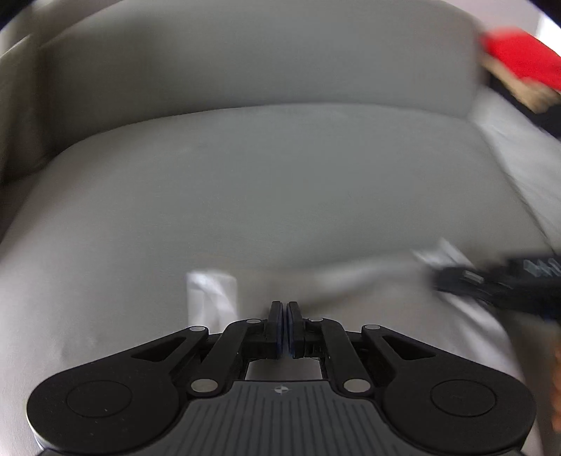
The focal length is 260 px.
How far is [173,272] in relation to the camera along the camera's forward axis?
0.511 ft

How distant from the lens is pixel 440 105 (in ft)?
1.072

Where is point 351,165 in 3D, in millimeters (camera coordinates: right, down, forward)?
(64, -72, 218)

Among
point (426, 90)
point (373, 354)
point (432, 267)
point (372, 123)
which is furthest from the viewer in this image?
point (426, 90)

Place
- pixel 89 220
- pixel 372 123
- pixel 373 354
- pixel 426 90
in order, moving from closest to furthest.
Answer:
pixel 373 354 < pixel 89 220 < pixel 372 123 < pixel 426 90

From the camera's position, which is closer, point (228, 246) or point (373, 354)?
point (373, 354)

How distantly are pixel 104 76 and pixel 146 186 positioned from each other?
31.1cm

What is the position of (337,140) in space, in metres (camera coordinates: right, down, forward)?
(0.059, -0.107, 0.243)

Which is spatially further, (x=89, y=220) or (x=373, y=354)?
(x=89, y=220)

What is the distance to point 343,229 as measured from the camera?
0.576 feet

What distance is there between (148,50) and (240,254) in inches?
15.12

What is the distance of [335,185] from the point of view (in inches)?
7.99

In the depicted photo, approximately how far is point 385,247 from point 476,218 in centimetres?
10.9

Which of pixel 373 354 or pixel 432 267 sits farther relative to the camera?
pixel 432 267

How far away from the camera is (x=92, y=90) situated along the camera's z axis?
0.308m

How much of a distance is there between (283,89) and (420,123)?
0.662ft

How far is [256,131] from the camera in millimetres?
255

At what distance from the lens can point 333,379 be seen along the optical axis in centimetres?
6.2

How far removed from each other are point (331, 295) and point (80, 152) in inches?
14.49

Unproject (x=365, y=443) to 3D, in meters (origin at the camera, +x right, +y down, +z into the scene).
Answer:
(0.017, 0.039, 0.039)

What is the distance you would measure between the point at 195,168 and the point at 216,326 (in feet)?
0.491

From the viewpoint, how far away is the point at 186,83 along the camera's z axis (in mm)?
325

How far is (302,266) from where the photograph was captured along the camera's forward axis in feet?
0.516
